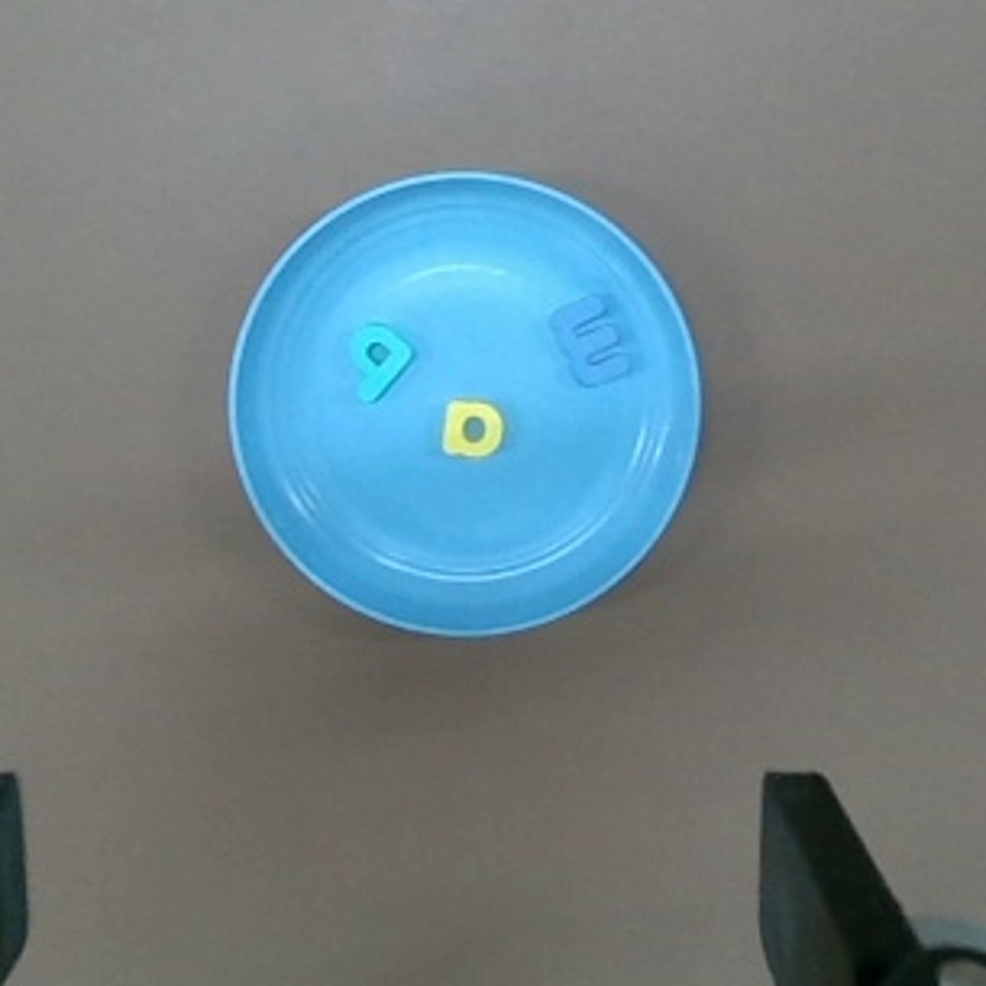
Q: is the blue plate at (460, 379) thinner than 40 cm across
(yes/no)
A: yes
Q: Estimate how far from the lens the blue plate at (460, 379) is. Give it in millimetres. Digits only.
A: 542
